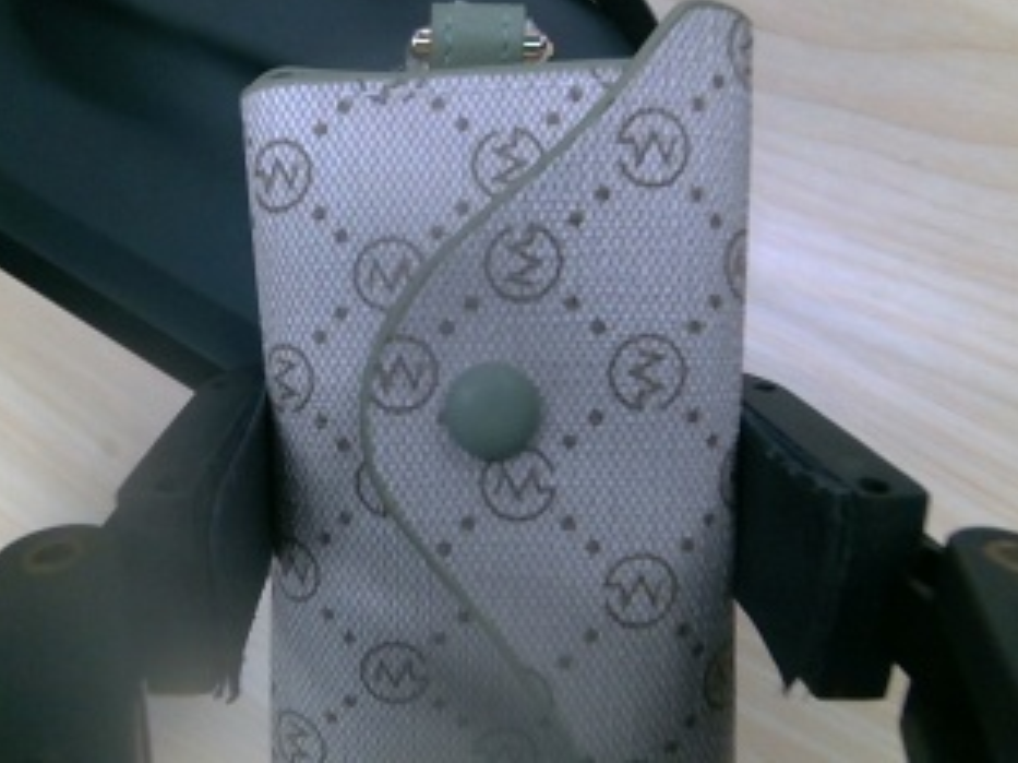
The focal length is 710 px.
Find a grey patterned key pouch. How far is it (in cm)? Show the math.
Position in the image: (502, 204)
Edge pixels: (269, 385), (737, 381)
Size in the image = sqrt((737 - 269)**2 + (385 - 381)**2) = 468 px
Actual size ~ 5.5 cm
Distance = focal length * actual size / size in the image = 710 * 5.5 / 468 = 8.3 cm
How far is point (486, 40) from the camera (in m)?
0.08
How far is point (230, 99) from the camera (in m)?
0.22
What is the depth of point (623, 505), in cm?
8.0
